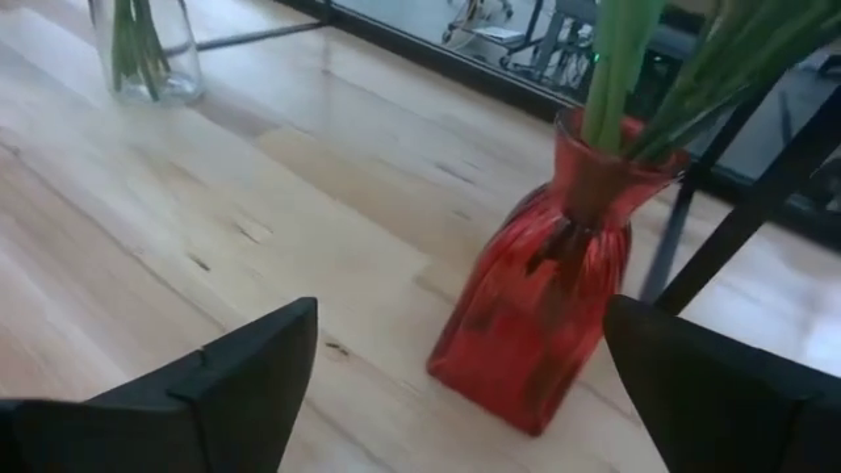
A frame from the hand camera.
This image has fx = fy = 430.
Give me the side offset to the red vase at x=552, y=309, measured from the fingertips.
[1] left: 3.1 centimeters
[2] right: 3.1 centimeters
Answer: [2] right: 3.1 centimeters
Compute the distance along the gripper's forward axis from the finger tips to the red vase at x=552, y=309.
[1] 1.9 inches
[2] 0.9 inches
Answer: [2] 0.9 inches
